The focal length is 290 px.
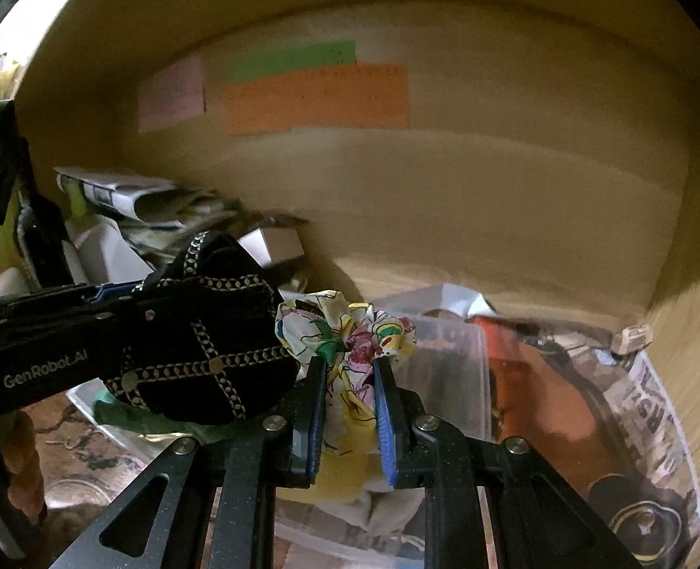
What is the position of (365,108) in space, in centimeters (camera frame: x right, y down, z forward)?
(1.5, -16.2, 23.6)

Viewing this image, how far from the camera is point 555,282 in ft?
0.832

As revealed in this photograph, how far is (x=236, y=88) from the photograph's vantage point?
25.4cm

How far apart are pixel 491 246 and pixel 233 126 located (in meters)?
0.306

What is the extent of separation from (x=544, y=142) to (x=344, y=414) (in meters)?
0.263

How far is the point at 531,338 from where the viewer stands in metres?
0.288

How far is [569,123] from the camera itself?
0.175 m

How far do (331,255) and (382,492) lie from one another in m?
0.258

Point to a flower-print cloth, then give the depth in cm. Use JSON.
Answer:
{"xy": [349, 351], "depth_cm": 12.3}

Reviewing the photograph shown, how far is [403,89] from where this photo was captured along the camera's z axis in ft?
0.707

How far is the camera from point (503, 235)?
253mm

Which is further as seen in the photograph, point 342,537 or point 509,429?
point 509,429

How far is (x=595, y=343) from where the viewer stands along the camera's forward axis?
25.2 centimetres

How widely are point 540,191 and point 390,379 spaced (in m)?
0.232

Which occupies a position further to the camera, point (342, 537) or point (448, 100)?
point (448, 100)

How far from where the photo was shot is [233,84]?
0.252 metres

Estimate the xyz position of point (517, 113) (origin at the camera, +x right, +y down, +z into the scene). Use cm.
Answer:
(14.4, -14.9, 19.2)

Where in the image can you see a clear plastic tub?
[454,370]

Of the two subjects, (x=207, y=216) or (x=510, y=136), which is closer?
(x=510, y=136)
